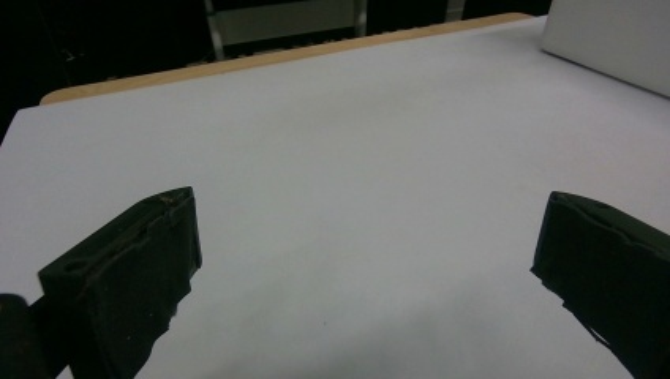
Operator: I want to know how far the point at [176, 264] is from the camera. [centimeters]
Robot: About 7.7 cm.
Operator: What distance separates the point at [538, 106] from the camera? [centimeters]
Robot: Roughly 32.9 cm.
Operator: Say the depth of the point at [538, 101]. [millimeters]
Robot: I'd estimate 337 mm.
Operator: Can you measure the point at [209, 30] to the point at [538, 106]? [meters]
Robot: Roughly 1.582 m.
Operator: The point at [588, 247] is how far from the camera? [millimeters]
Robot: Somewhere near 74 mm.
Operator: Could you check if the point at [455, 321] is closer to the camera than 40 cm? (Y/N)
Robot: Y
